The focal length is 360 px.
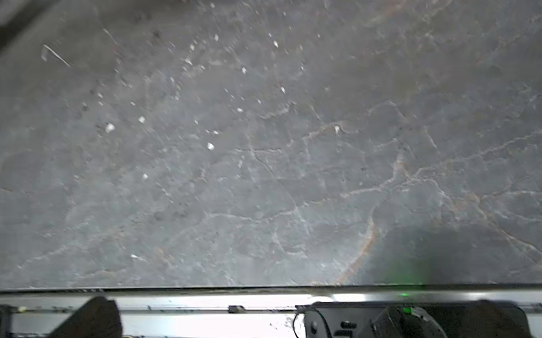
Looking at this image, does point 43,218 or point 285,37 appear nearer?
point 285,37

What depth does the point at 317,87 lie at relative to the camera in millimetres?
406

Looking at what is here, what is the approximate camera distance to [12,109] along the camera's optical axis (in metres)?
0.58

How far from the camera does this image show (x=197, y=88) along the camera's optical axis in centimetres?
46.2

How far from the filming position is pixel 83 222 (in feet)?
1.67

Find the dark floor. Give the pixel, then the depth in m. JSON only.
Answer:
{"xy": [301, 120], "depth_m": 0.410}

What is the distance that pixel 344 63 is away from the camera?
0.40m

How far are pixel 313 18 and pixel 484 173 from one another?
0.24 meters

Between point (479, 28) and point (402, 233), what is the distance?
215 millimetres

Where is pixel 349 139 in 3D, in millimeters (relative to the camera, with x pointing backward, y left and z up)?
(-389, -86, 32)

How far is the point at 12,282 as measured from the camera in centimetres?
54.4

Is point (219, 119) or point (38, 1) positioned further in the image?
point (219, 119)

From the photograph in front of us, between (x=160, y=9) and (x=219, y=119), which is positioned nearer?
(x=219, y=119)

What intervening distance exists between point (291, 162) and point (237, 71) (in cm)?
13.0

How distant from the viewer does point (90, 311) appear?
0.09 metres

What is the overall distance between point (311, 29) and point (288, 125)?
113 mm

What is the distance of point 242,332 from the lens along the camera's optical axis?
420mm

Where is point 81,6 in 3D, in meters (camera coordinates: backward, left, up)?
(-0.546, 0.293, 0.239)
